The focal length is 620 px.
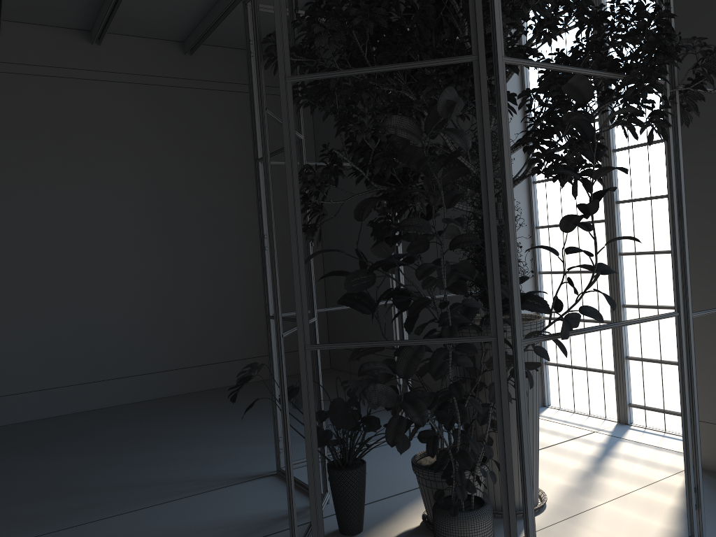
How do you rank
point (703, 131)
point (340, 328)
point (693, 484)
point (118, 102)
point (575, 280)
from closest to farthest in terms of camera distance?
point (693, 484), point (703, 131), point (575, 280), point (118, 102), point (340, 328)

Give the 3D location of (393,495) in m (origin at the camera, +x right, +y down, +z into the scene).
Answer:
(0.22, 1.43, 3.92)

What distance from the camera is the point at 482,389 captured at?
3.48 metres

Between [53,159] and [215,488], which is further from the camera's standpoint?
[53,159]

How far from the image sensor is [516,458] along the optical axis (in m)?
3.48

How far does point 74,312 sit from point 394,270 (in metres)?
4.75

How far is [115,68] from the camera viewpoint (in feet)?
23.8

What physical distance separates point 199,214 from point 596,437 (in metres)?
5.21

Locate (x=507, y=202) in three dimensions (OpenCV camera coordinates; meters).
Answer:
(0.58, -0.26, 2.41)

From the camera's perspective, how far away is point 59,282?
6.89 metres

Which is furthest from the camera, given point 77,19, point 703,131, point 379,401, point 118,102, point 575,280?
point 118,102

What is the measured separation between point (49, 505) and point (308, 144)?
565cm

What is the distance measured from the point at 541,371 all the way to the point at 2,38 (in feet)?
21.5

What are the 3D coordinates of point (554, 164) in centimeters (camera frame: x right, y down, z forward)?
(94, -49, 295)

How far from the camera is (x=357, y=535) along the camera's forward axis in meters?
3.38

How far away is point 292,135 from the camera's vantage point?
2529 mm

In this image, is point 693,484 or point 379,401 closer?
point 379,401

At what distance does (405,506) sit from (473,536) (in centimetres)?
88

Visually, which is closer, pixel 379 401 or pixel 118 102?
pixel 379 401

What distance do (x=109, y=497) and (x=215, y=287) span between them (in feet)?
12.5

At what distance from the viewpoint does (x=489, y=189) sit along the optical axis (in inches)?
94.7

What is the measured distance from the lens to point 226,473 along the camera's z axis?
4555 mm

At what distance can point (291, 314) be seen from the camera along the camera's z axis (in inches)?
180
